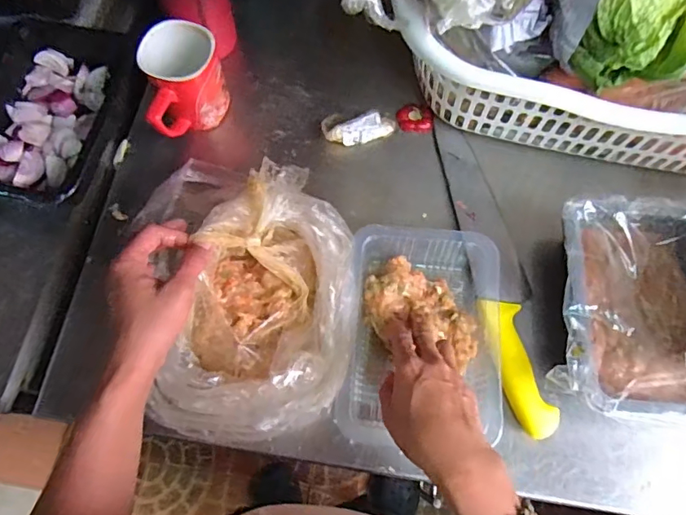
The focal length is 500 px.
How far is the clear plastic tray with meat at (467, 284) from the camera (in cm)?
46.8
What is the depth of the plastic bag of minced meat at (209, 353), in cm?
43.3
